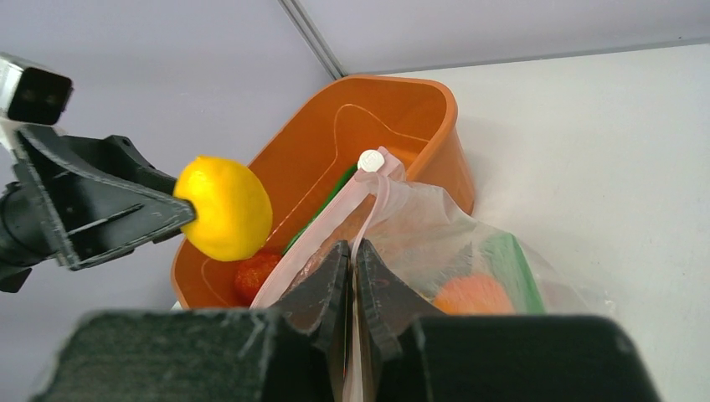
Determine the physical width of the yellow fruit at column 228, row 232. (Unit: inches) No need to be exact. Approx. 3 inches
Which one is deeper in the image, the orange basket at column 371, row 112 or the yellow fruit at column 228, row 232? The orange basket
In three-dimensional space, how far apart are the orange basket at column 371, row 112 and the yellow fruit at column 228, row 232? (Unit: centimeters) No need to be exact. Approx. 38 centimeters
